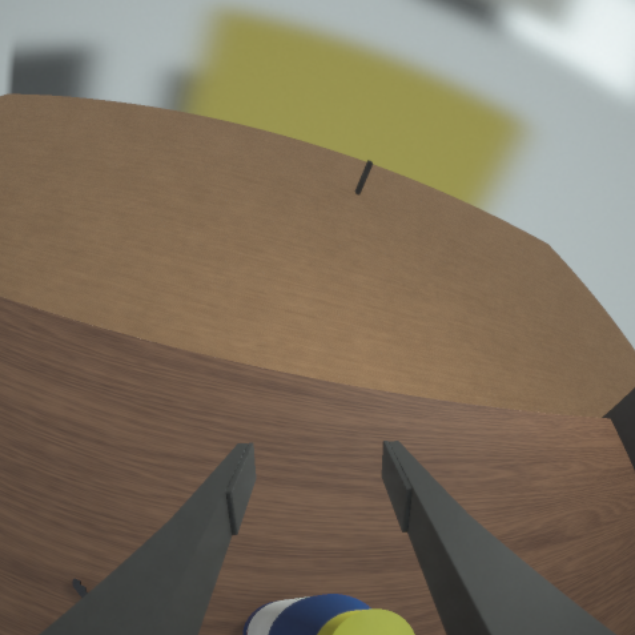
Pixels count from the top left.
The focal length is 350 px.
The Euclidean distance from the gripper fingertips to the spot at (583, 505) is 14.0 inches.
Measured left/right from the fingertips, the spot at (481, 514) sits 5.3 inches to the right.
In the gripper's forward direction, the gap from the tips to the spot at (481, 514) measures 4.3 inches.
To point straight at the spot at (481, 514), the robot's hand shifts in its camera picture down.
